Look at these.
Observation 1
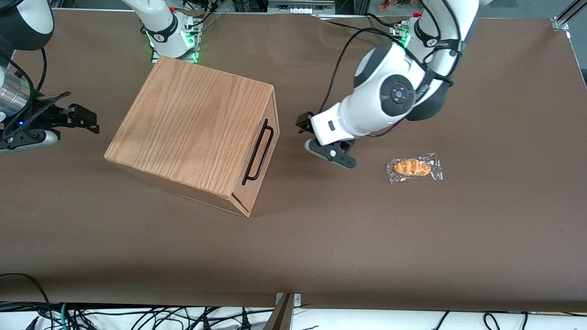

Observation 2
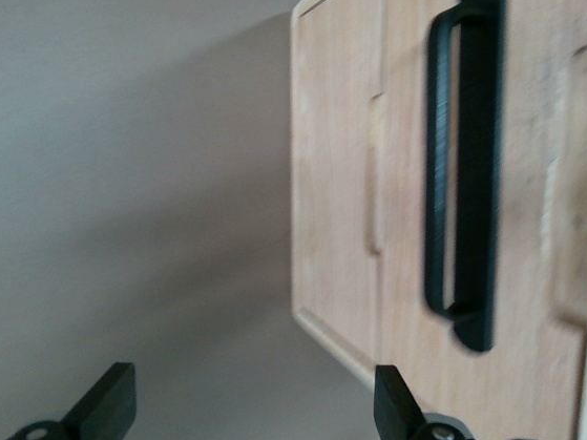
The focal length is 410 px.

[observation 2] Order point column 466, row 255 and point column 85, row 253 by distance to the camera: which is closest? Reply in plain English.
Comparing how far point column 466, row 255 and point column 85, row 253 are from the camera, the nearer is point column 466, row 255.
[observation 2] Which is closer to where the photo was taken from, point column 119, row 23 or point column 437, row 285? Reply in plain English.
Between point column 119, row 23 and point column 437, row 285, the one more in the foreground is point column 437, row 285.
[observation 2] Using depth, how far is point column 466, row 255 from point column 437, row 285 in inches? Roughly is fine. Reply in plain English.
The distance of point column 466, row 255 from point column 437, row 285 is about 1 inch.
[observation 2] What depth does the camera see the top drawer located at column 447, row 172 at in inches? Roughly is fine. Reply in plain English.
The top drawer located at column 447, row 172 sits 9 inches from the camera.
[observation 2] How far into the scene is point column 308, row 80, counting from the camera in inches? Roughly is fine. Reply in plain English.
The estimated depth of point column 308, row 80 from the camera is 16 inches.
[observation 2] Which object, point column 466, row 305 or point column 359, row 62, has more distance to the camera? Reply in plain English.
Between point column 466, row 305 and point column 359, row 62, the one lying at greater depth is point column 359, row 62.
